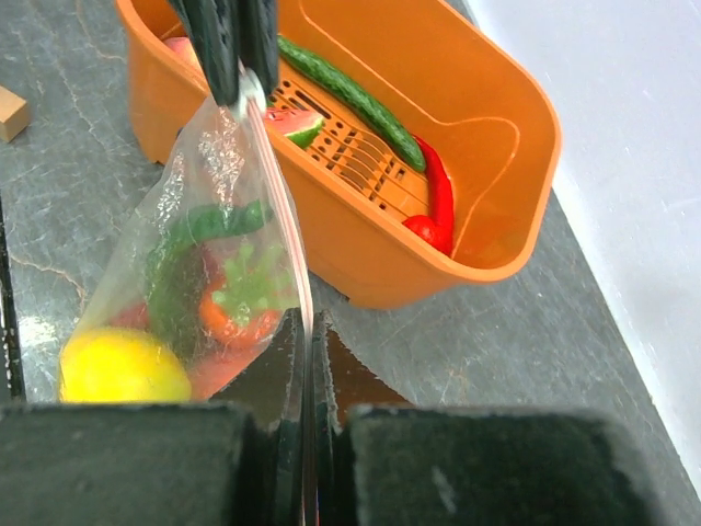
Of the spot at pixel (52, 176) and the spot at pixel (291, 42), which lies nearer to the camera?

spot at pixel (52, 176)

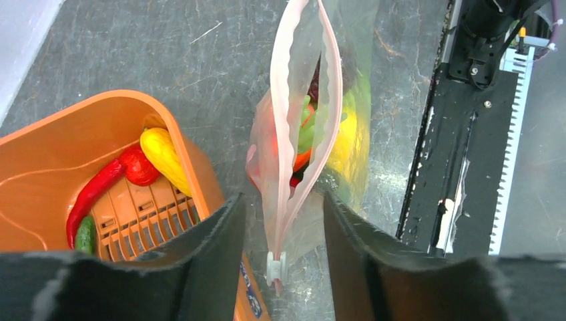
Of the spot at pixel (157, 103) and the spot at pixel (87, 238), which lies nearer to the camera?

spot at pixel (157, 103)

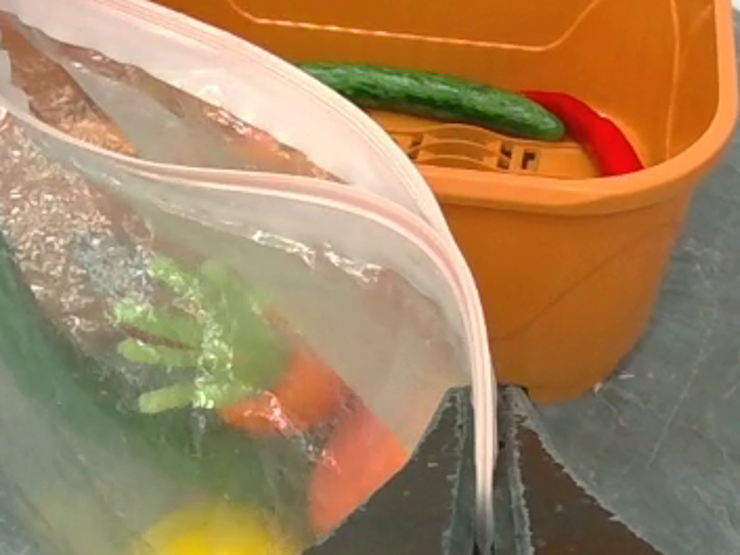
Of the spot at pixel (548, 105) and the spot at pixel (208, 229), which lies nearer to the camera?

spot at pixel (208, 229)

